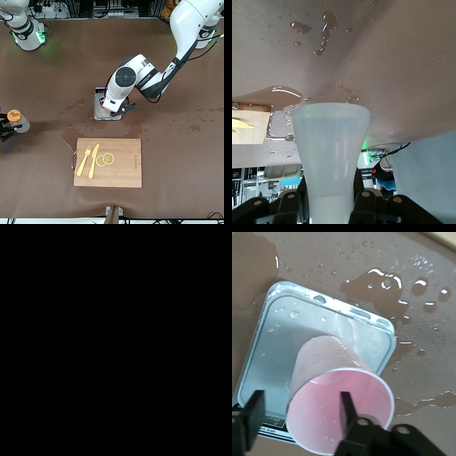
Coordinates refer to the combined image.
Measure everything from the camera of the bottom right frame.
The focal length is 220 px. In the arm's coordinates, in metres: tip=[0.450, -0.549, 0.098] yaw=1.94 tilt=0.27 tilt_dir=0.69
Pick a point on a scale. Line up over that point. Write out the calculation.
Scale: at (302, 320)
Where the gripper would land: (302, 409)
Offset right in the image ≈ 0.004 m
Offset up in the image ≈ 0.050 m
Image right, in the arm's axes = (cos(yaw), sin(yaw)) = (cos(1.94), sin(1.94)) = (-0.361, 0.933)
Image up, in the arm's axes = (-sin(yaw), cos(yaw)) = (-0.933, -0.361)
Move = offset right · image right + offset up · image up = 0.004 · (-0.361, 0.933) + 0.050 · (-0.933, -0.361) = (-0.048, -0.014) m
Target = tip + move = (0.450, -0.549) + (-0.048, -0.014) = (0.402, -0.563) m
Length of the move = √((-0.048)² + (-0.014)²) = 0.050 m
Lined up already (within 0.02 m)? 0.050 ≥ 0.02, so no
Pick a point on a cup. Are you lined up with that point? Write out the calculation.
Cup: at (325, 364)
Where the gripper would land: (302, 409)
Offset right in the image ≈ 0.017 m
Offset up in the image ≈ 0.039 m
Image right, in the arm's axes = (cos(yaw), sin(yaw)) = (cos(1.94), sin(1.94)) = (-0.361, 0.933)
Image up, in the arm's axes = (-sin(yaw), cos(yaw)) = (-0.933, -0.361)
Move = offset right · image right + offset up · image up = 0.017 · (-0.361, 0.933) + 0.039 · (-0.933, -0.361) = (-0.043, 0.002) m
Target = tip + move = (0.450, -0.549) + (-0.043, 0.002) = (0.407, -0.547) m
Length of the move = √((-0.043)² + 0.002²) = 0.043 m
Lined up (within 0.02 m)? 0.043 ≥ 0.02, so no
